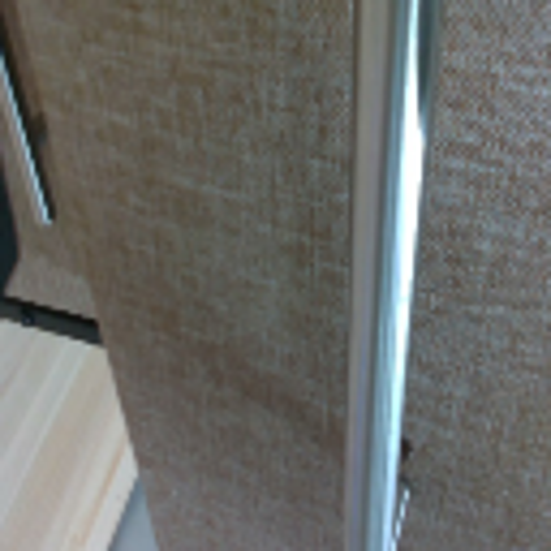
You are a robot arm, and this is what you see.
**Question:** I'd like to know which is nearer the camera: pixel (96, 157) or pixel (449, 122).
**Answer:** pixel (449, 122)

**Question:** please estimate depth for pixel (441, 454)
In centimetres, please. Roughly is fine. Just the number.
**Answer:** 18

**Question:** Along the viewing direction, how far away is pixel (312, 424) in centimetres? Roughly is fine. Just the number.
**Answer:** 19

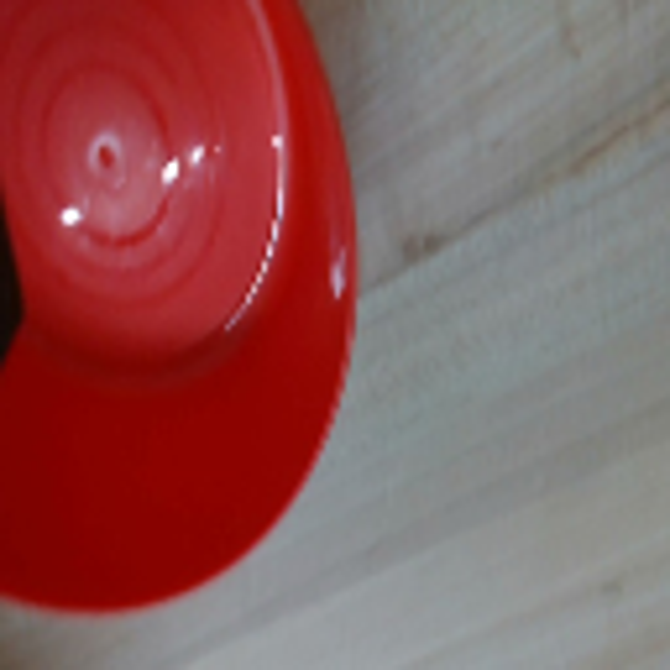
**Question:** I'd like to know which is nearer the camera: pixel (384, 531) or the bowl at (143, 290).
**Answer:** bowl at (143, 290)

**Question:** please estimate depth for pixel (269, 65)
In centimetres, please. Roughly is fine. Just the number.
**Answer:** 15

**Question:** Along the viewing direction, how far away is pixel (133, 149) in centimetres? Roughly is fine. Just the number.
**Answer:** 15

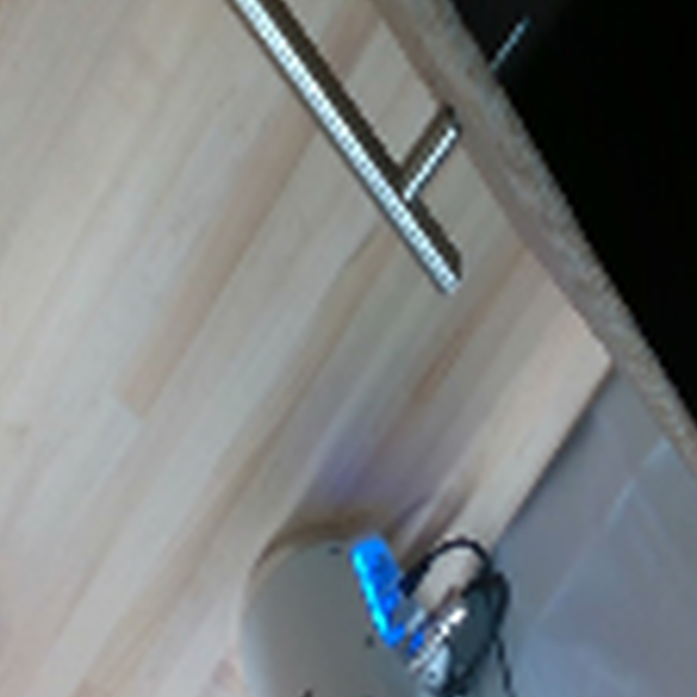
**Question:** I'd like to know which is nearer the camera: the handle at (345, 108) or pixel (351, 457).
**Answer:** handle at (345, 108)

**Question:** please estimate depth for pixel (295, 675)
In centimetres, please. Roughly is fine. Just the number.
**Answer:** 61

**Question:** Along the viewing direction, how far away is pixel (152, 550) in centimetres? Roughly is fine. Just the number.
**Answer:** 65

